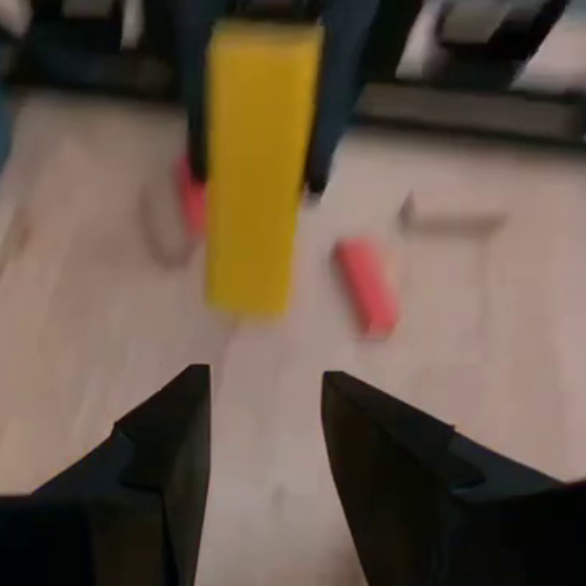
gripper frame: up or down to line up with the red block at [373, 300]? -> Down
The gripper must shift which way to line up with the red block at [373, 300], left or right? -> Right
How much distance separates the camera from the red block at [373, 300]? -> 38.7cm
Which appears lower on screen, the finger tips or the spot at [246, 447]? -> The spot at [246, 447]
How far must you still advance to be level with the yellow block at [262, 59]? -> 3.8cm
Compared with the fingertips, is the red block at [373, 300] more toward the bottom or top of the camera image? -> Top
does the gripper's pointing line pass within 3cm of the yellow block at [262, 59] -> No
